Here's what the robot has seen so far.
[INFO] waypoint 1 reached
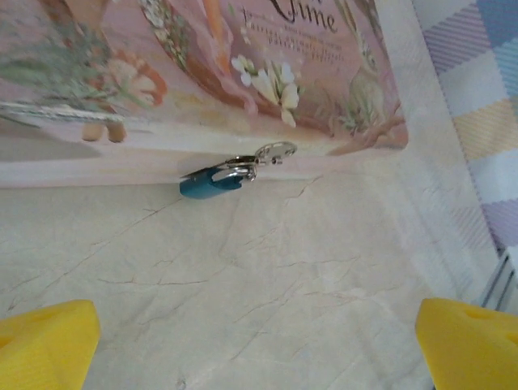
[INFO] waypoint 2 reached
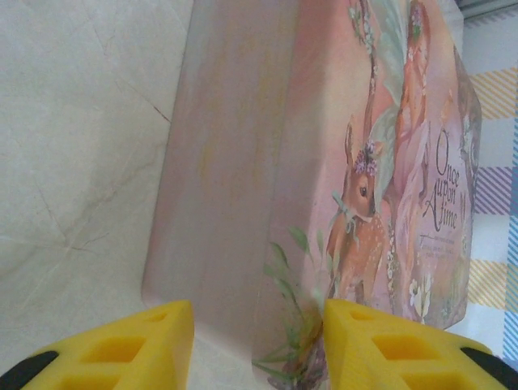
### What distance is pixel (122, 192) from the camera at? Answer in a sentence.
That's 13.6 centimeters.

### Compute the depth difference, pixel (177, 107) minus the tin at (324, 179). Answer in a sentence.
Pixel (177, 107) is farther by 5.7 centimeters.

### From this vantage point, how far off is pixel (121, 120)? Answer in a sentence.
Its depth is about 13.4 centimeters.

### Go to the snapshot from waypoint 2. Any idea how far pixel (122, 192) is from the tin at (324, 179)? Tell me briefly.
~8.9 centimeters

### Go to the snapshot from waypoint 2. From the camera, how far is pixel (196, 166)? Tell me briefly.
Around 13.1 centimeters.

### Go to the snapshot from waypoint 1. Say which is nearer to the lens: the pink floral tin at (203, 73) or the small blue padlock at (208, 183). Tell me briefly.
Should be the pink floral tin.

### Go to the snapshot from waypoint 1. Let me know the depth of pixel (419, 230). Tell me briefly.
Looks like 38.2 centimeters.

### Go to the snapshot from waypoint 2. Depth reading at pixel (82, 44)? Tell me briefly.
Roughly 12.2 centimeters from the viewpoint.

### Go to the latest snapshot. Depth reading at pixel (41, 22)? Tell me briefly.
Estimated at 11.2 centimeters.

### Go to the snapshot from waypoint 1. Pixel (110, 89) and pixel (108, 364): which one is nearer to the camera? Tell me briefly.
Closer: pixel (110, 89)

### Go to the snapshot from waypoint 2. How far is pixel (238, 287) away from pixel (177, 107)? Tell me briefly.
Somewhere around 9.1 centimeters.

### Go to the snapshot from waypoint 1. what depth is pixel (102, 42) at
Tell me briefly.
Around 9.0 centimeters.

